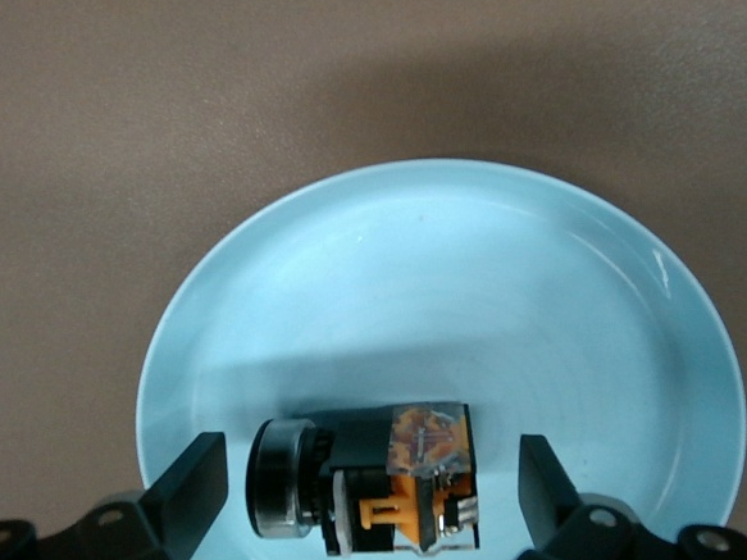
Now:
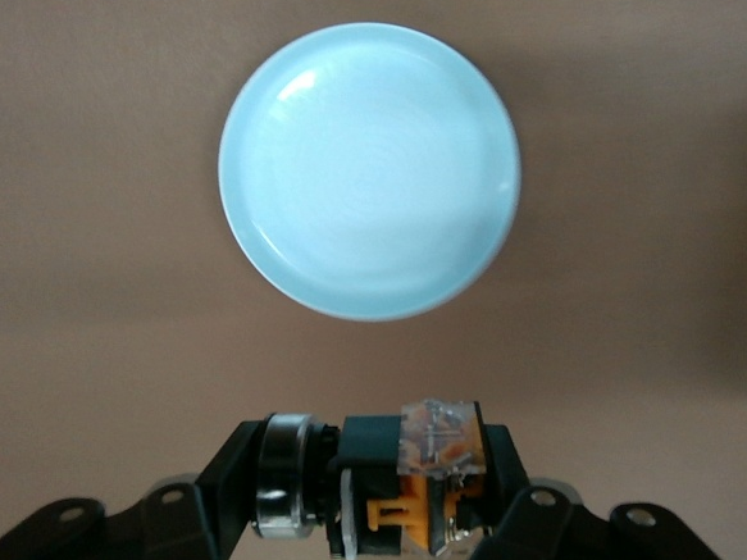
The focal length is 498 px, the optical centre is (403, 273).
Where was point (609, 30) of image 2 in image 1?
out of view
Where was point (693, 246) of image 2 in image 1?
out of view
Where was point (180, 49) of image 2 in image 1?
[61, 241]
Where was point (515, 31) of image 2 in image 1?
[710, 126]
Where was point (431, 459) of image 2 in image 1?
moved
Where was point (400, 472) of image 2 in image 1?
moved
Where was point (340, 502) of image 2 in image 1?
moved
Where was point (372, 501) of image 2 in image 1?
moved
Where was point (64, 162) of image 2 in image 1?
out of view
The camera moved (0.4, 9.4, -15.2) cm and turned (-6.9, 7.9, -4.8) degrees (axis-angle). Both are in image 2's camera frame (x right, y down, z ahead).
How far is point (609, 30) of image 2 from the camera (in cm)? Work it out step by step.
In image 1: out of view, so can't triangulate
Estimated depth ≈ 30.4 cm
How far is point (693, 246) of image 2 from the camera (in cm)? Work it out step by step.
In image 1: out of view, so can't triangulate
Estimated depth ≈ 36.4 cm
